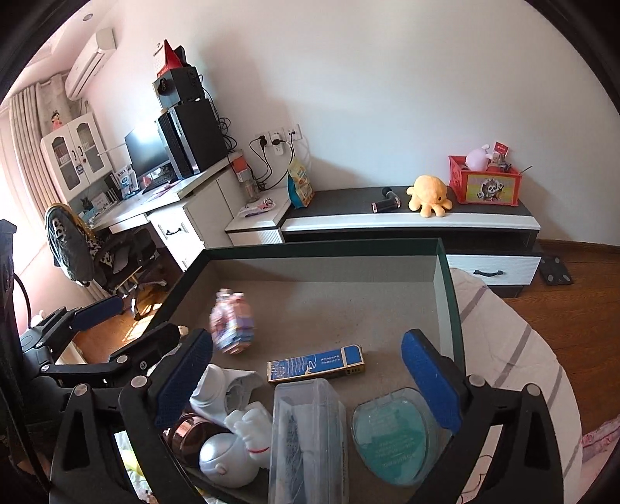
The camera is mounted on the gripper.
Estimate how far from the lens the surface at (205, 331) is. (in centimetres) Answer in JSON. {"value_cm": 9.9}
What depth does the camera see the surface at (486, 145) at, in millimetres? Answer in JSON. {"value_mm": 724}
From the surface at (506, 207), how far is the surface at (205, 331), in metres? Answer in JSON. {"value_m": 1.172}
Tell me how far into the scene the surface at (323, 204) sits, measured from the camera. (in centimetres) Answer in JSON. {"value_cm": 111.1}
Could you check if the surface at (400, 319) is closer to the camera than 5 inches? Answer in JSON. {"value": false}
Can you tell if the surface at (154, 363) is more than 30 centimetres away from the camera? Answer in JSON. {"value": false}
